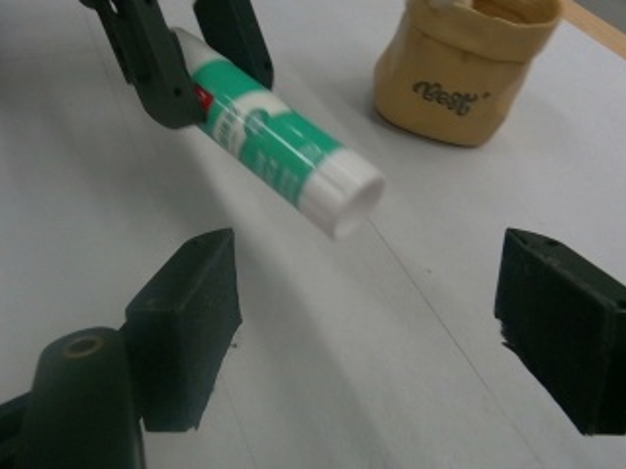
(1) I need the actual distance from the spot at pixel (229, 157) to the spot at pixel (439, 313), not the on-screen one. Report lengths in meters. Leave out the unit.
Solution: 0.129
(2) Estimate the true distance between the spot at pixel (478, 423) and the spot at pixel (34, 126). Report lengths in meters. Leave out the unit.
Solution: 0.248
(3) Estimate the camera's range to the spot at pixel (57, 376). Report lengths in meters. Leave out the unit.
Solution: 0.060
